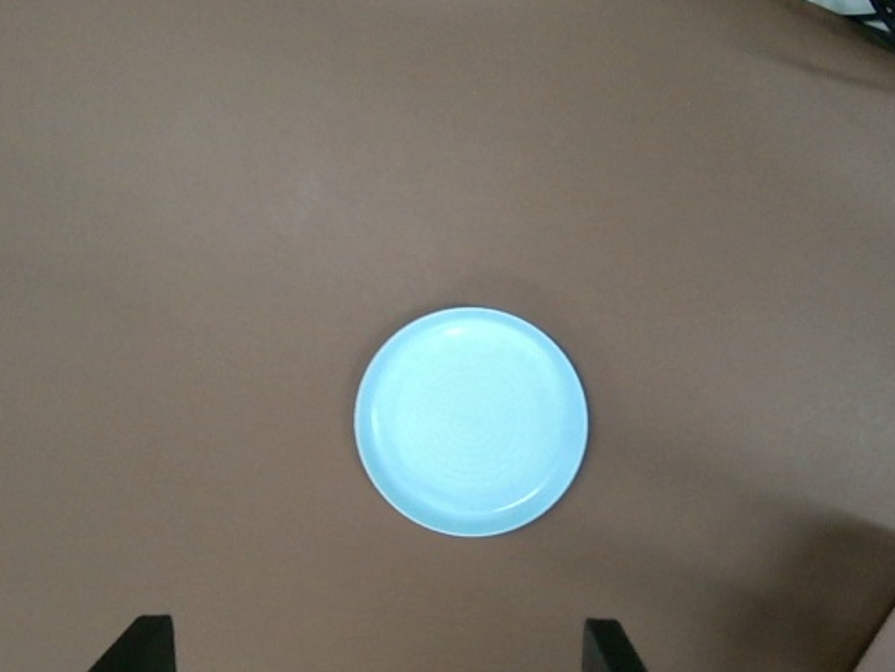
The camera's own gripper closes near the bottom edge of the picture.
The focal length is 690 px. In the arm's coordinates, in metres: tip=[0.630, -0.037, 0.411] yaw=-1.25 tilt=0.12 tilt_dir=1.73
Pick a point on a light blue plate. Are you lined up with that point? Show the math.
Light blue plate: pixel (470, 424)
Spot straight below the gripper: (467, 436)
Offset right in the picture ≈ 0.002 m
Offset up in the picture ≈ 0.010 m
Picture right, in the arm's axes = (cos(yaw), sin(yaw)) = (cos(-1.25), sin(-1.25)) = (0.315, -0.949)
Picture up, in the arm's axes = (-sin(yaw), cos(yaw)) = (0.949, 0.315)
Move = offset right × picture right + offset up × picture up = 0.002 × (0.315, -0.949) + 0.010 × (0.949, 0.315) = (0.010, 0.001) m
Goal = tip + move = (0.630, -0.037) + (0.010, 0.001) = (0.640, -0.036) m
Length of the move = √(0.010² + 0.001²) = 0.010 m
Lined up (within 0.02 m)? 0.010 < 0.02, so yes
